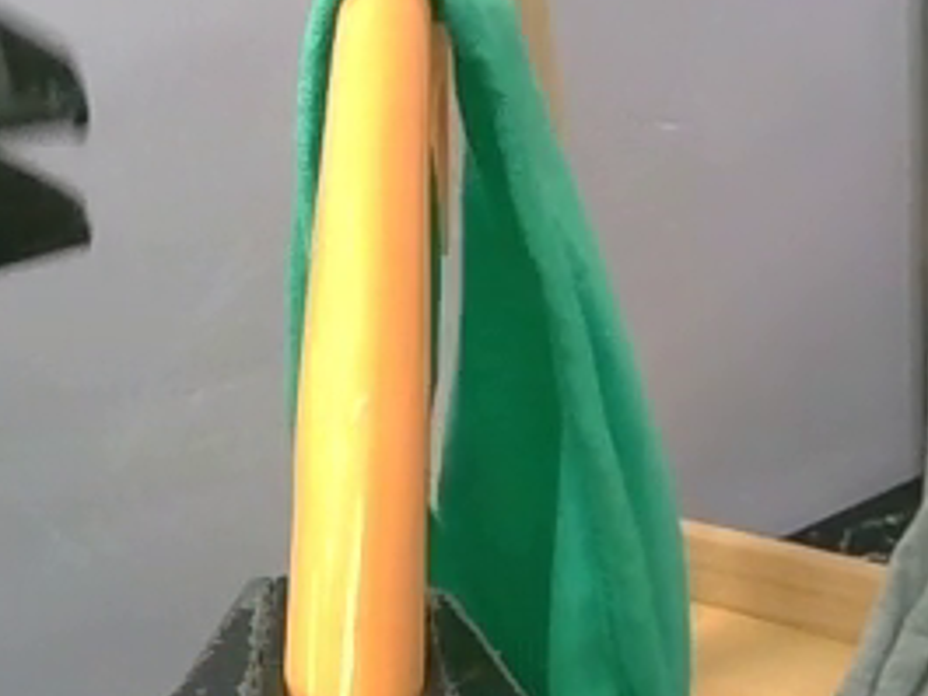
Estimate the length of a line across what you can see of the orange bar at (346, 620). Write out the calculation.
True span ≈ 1.1 cm
Edge pixels: (287, 620), (424, 621)
Span in the image = sqrt((424 - 287)^2 + (621 - 620)^2) = 137 px
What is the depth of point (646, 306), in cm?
80.1
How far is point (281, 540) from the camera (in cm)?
74.8
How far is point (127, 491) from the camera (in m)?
0.701
